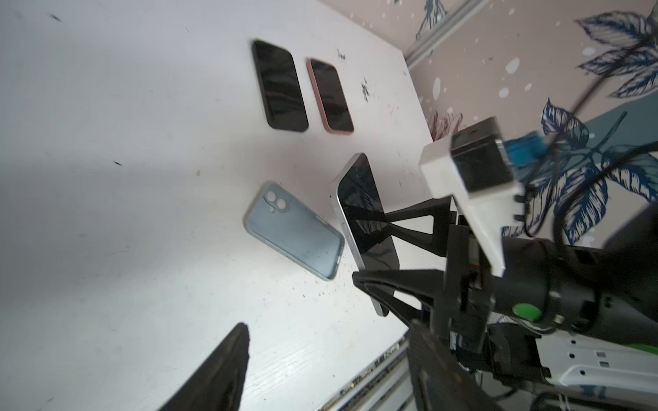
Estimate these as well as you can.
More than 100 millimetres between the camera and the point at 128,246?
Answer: Yes
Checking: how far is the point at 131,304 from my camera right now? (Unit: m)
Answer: Around 0.20 metres
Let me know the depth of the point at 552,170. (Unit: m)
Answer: Around 0.56 metres
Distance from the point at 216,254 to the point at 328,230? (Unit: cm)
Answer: Around 16 centimetres
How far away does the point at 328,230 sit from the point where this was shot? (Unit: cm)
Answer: Around 37 centimetres
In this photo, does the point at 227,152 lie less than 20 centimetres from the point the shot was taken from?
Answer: No
